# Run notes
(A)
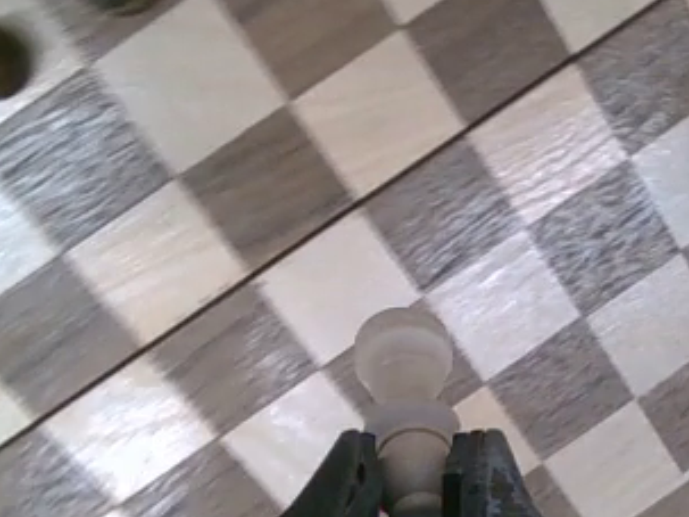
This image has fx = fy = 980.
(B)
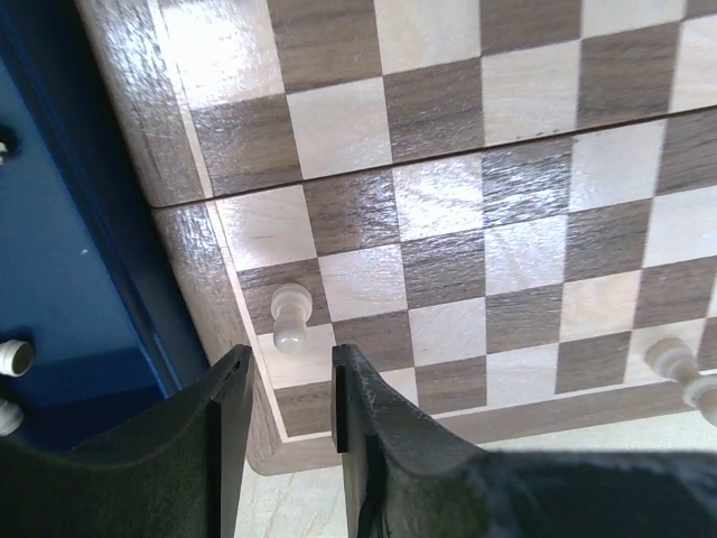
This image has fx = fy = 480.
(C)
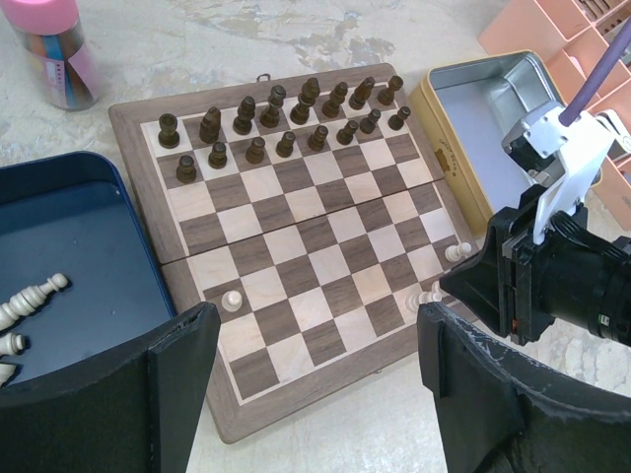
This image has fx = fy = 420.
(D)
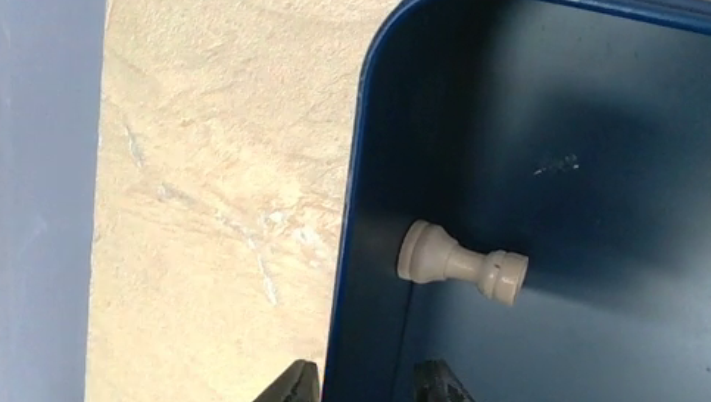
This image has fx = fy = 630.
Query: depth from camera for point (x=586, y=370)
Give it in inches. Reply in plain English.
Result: Its depth is about 6.5 inches.
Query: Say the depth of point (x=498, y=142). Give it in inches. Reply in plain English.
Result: Point (x=498, y=142) sits about 6.3 inches away.
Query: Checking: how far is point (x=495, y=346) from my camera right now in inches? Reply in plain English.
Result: 7.0 inches, roughly.
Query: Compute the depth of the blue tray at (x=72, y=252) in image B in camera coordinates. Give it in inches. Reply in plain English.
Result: Close to 7.5 inches.
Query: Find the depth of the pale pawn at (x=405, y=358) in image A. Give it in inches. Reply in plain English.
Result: 6.4 inches.
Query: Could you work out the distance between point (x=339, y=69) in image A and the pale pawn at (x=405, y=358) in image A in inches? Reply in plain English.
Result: Around 3.4 inches.
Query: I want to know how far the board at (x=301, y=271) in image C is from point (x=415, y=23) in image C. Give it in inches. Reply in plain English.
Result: It's about 14.5 inches.
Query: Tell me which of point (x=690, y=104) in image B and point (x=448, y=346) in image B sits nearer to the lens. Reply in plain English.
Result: point (x=690, y=104) in image B
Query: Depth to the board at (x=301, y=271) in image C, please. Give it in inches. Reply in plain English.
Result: 14.3 inches from the camera.
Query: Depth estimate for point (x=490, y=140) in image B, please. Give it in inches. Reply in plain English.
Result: 6.4 inches or so.
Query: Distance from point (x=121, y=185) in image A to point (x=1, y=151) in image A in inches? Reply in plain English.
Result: Looks like 1.0 inches.
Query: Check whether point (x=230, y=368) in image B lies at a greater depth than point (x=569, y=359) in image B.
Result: no
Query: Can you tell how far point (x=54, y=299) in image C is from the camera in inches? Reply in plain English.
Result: About 12.9 inches.
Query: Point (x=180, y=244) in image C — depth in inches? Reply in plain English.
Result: Looks like 13.5 inches.
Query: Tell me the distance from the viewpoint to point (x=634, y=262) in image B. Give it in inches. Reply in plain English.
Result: It's roughly 7.5 inches from the lens.
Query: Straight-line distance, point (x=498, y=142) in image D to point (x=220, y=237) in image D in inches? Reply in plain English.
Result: 4.1 inches
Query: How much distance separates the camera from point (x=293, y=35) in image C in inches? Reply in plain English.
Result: 18.3 inches, roughly.
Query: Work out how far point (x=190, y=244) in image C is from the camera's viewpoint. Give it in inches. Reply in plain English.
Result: Its depth is about 13.5 inches.
